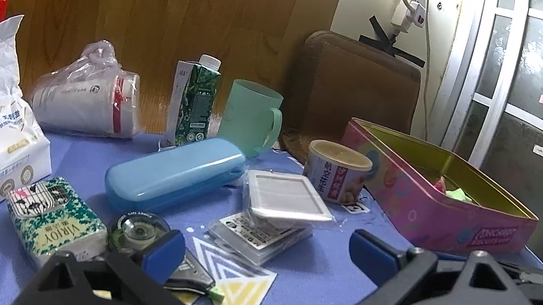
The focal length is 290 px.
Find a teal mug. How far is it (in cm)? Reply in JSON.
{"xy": [252, 116], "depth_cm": 40.2}
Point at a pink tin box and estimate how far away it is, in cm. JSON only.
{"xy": [433, 221], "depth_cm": 28.0}
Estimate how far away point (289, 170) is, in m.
0.41
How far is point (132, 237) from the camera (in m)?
0.18
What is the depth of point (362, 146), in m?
0.46
